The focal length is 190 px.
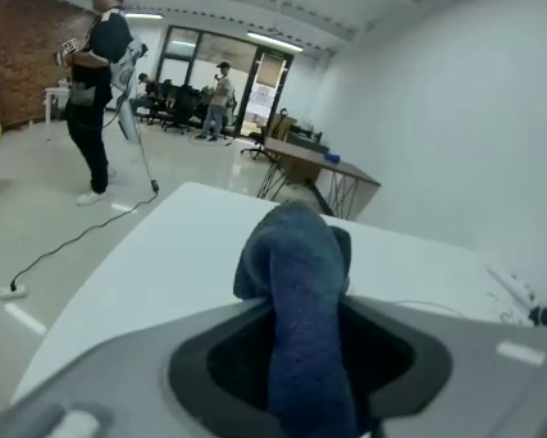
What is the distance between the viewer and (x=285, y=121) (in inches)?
139.89

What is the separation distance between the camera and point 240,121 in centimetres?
456.8

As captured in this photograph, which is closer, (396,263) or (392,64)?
(396,263)

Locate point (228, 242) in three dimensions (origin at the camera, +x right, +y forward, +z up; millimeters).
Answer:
(-74, 319, -39)

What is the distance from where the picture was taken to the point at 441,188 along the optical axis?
89.2cm

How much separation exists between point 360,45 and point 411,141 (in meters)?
2.375

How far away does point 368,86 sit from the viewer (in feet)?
6.011

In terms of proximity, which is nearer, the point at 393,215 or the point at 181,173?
the point at 393,215

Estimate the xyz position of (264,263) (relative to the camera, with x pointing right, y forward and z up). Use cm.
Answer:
(-0.5, 9.9, -2.3)

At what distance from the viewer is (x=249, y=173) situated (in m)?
2.906

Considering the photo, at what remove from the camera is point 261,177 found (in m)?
2.912

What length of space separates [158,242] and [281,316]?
0.254 meters

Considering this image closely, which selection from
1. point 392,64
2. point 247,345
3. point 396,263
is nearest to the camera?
point 247,345

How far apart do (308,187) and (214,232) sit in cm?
285.5

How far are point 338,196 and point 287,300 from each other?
2193 mm

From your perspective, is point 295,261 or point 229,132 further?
point 229,132

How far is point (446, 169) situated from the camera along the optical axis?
0.863m

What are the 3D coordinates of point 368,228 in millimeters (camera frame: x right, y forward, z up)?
(272, 516, -31)

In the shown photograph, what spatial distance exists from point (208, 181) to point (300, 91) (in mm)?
3412

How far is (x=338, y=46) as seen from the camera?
3022 mm

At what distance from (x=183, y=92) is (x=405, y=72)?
4307 mm

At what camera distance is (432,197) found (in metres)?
0.951

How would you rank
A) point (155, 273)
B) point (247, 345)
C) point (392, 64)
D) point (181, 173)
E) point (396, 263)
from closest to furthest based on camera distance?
1. point (247, 345)
2. point (155, 273)
3. point (396, 263)
4. point (392, 64)
5. point (181, 173)
